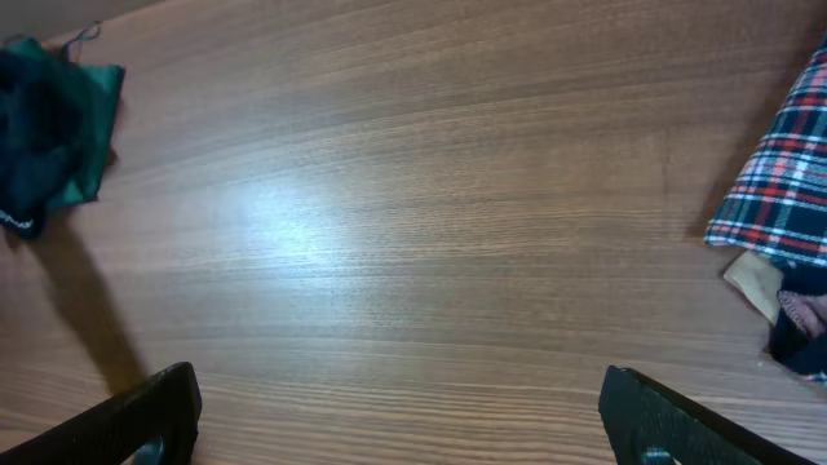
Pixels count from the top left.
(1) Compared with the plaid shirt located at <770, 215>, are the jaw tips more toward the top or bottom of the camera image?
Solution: bottom
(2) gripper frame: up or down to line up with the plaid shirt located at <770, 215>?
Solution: down
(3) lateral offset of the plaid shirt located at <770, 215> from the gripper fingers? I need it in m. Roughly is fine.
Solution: 0.26 m right
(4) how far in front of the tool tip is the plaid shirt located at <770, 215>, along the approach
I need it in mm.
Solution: 211 mm
